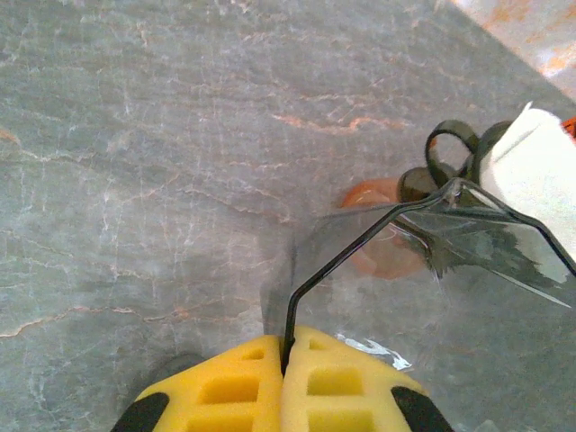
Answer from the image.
Input: Looking at this photo, would you say pixel <495, 45> is nearer to the camera than pixel <193, 76>?
Output: No
Input: For this image, determine the depth of pixel <65, 101>. [mm]
Output: 269
Input: Quick one: depth of pixel <169, 168>, in mm?
Output: 295
Input: Please give distance of pixel <169, 168> from pixel <65, 101>. [mm]
Output: 91
Input: camera to pixel <58, 135> distance pls
[mm]
Output: 263
Input: How far is pixel <126, 74> from where the picture was taken, in mm?
Output: 293
Input: How far back from the lens is pixel <230, 346>, in mm?
Output: 291
Input: How far is pixel <230, 346> away from pixel <495, 45>, in mm?
Output: 594
